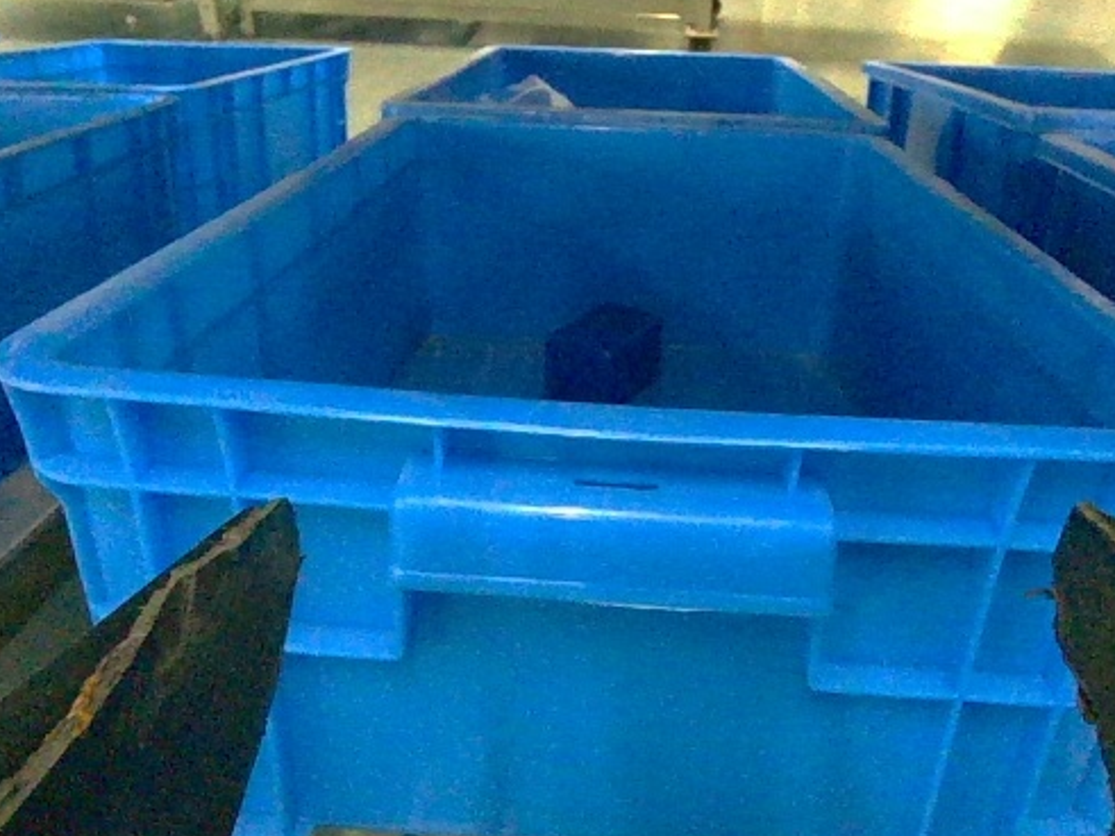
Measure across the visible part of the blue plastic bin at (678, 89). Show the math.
Actual span ≈ 33.7 cm
Endpoints: (435, 81), (846, 95)
Span in pixels = sqrt((846 - 435)^2 + (95 - 81)^2) = 411 px
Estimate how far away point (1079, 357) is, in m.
0.293
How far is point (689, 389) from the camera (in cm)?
58.8
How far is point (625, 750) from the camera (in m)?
0.259
